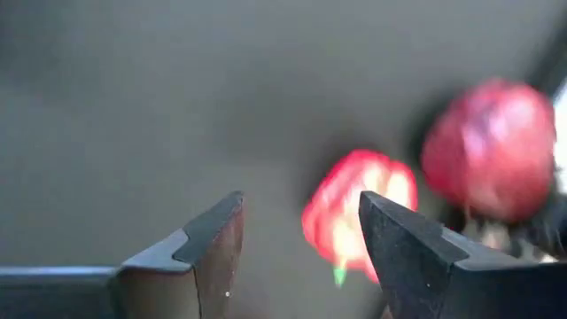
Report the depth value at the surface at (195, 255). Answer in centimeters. Around 6.1 cm.
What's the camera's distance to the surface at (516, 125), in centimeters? Around 15.8 cm.
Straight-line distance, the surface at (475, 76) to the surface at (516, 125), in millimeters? Around 69 mm.
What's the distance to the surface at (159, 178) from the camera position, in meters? Around 0.231 m.
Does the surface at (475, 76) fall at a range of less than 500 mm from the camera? Yep.
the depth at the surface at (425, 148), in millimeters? Around 199 mm.
